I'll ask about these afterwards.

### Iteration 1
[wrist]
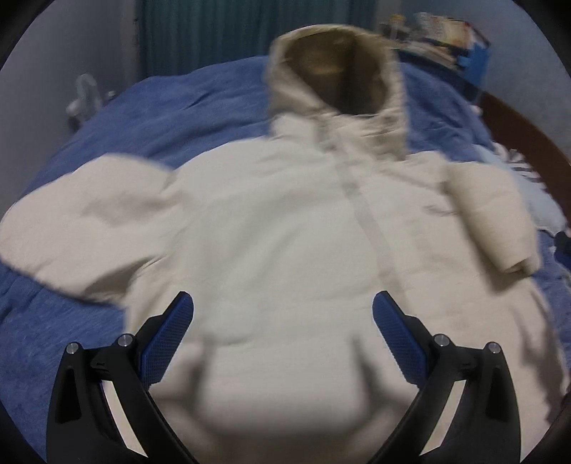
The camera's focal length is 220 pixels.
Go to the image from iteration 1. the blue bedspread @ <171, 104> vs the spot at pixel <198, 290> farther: blue bedspread @ <171, 104>
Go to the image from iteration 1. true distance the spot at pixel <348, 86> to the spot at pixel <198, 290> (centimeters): 45.6

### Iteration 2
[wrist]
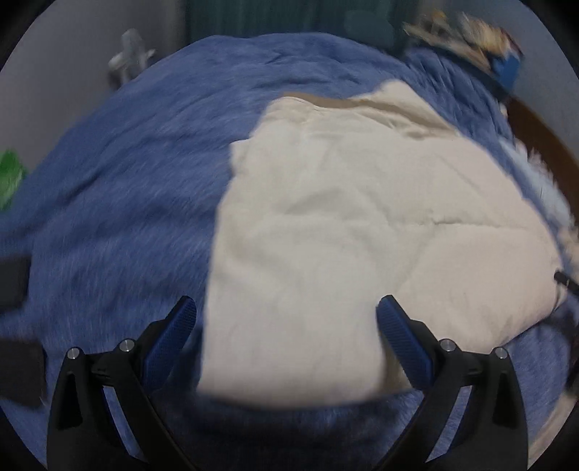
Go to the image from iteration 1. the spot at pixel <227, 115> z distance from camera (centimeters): 40.0
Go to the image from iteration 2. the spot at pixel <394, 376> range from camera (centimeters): 9.3
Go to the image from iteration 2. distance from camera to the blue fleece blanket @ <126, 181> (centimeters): 19.0
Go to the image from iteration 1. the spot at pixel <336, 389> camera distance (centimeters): 11.8
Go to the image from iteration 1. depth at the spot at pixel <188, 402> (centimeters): 10.4
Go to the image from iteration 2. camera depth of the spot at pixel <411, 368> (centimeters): 6.7
